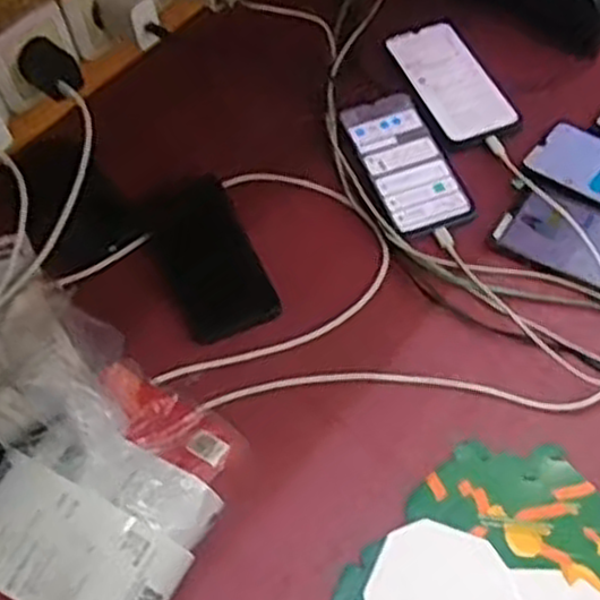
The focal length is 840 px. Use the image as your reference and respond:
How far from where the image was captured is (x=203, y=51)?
2.674ft

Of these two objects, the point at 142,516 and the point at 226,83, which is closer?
the point at 142,516

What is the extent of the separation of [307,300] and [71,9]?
333 mm

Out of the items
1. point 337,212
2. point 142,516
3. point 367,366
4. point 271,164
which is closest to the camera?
point 142,516

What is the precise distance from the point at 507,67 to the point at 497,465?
1.470ft

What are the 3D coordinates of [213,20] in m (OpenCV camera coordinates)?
(-0.080, -0.260, 0.810)

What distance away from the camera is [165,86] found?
0.814 m

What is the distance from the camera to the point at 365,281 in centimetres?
71.3

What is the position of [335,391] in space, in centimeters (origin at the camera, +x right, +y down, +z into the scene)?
(2.8, 7.2, 65.0)

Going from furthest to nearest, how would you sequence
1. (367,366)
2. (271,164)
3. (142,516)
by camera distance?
1. (271,164)
2. (367,366)
3. (142,516)

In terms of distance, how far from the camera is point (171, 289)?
72.1 cm

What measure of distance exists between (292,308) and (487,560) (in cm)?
26.2

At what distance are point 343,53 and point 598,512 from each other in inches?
20.16

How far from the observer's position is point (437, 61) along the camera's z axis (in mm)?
857

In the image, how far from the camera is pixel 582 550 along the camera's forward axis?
0.563 meters

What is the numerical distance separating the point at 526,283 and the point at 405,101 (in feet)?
0.792

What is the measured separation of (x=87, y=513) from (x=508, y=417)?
314mm

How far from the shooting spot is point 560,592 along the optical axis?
21.35 inches

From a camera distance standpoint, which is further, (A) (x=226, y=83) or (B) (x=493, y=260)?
(A) (x=226, y=83)

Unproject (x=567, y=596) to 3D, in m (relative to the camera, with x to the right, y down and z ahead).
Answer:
(0.179, 0.198, 0.540)

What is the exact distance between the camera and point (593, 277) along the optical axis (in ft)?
2.241

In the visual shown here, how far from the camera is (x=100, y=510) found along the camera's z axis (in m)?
0.536

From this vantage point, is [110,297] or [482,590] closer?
[482,590]
